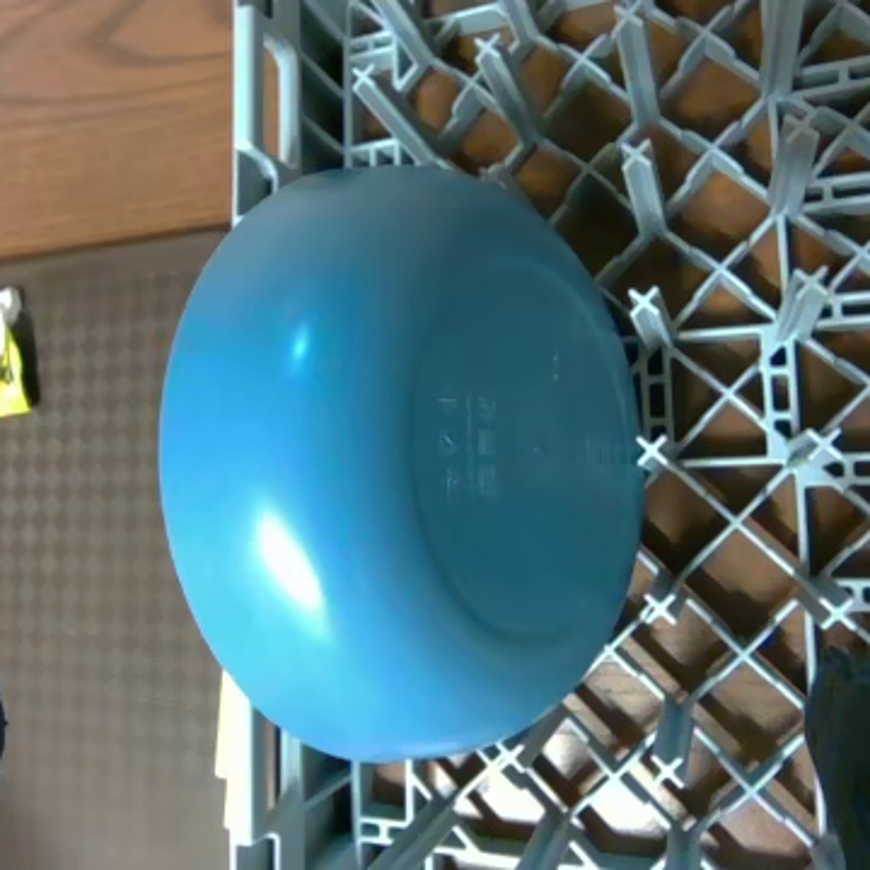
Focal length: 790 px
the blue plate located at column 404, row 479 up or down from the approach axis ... down
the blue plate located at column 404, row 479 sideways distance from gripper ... left 0.002 metres
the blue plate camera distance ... 0.197 metres
